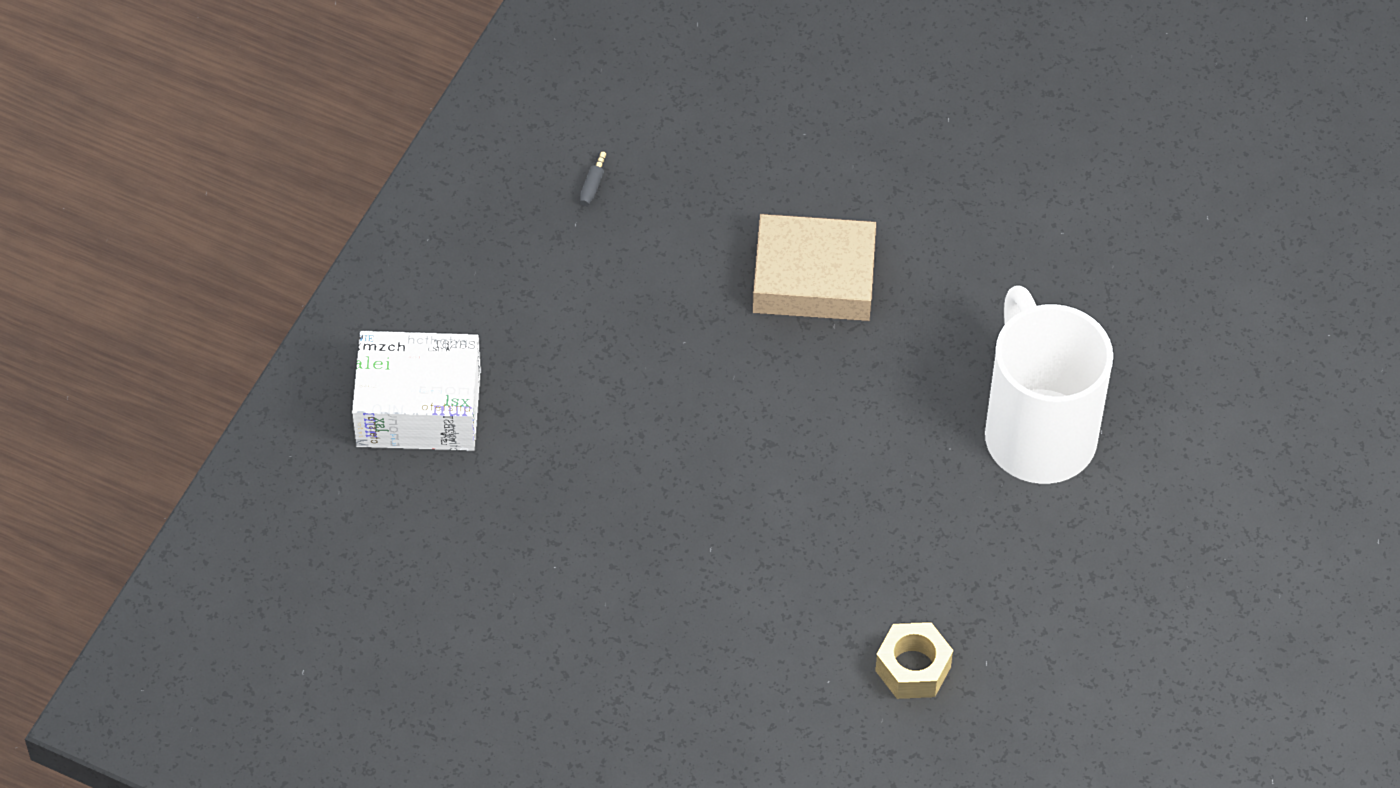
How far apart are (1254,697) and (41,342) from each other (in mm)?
1389

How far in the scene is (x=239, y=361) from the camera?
3.256m

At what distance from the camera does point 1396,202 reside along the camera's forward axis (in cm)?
241.9

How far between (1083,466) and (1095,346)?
81 mm

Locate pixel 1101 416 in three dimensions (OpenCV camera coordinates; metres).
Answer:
(0.241, 0.014, 2.281)

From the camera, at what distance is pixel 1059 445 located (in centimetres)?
226.6

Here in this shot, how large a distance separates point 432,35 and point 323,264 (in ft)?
0.882

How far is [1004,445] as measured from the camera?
2286 mm

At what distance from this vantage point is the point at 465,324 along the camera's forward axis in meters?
2.360

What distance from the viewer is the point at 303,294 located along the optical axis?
10.809ft

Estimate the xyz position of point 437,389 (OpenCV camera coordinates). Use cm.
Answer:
(-15.8, -0.3, 228.6)

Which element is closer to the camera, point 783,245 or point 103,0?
point 783,245

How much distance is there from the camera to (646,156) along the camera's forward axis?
2433 millimetres

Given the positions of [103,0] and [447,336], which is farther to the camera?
[103,0]

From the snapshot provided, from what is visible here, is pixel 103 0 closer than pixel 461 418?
No

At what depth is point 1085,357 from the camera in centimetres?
228.6
